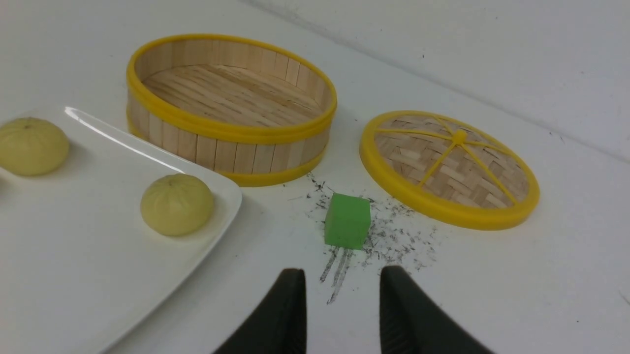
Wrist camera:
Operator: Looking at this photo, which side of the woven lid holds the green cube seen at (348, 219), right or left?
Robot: Left.
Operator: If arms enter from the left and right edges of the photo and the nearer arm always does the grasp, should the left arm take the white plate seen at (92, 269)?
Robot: Yes.
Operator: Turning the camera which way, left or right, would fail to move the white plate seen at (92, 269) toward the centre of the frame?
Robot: Right.
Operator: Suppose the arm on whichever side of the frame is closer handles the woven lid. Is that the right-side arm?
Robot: Yes.
